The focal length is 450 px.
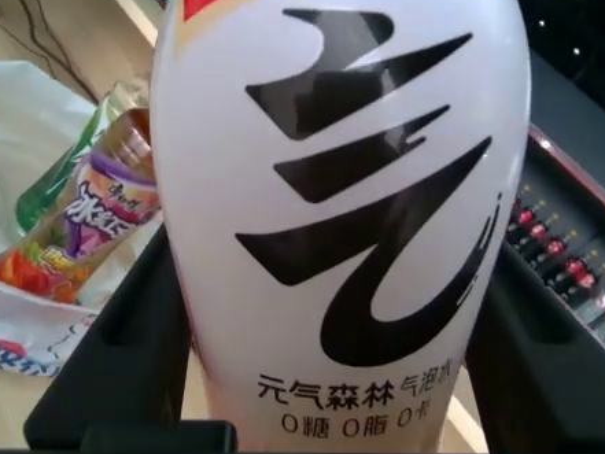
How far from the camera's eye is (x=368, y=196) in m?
0.064

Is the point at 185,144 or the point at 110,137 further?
the point at 110,137

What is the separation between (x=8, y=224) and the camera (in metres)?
0.357

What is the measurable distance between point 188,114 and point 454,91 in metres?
0.037

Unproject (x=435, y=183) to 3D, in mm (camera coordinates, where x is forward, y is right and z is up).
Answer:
(65, 19, 6)

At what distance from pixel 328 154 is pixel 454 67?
21 millimetres

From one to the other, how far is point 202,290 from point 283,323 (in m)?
0.016

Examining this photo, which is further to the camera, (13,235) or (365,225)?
(13,235)

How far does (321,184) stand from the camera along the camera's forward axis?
62mm

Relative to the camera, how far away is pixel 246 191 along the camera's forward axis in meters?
0.064

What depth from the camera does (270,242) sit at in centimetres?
6.7

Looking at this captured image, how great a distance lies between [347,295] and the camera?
0.233 ft

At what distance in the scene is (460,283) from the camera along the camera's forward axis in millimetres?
76

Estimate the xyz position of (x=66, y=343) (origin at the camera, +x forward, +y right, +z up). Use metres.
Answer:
(0.285, -0.152, -0.075)

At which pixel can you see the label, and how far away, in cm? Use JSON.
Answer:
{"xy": [346, 214], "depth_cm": 6.4}

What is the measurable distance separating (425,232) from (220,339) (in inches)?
1.63

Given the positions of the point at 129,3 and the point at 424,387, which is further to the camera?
the point at 129,3

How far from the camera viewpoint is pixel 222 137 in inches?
2.47
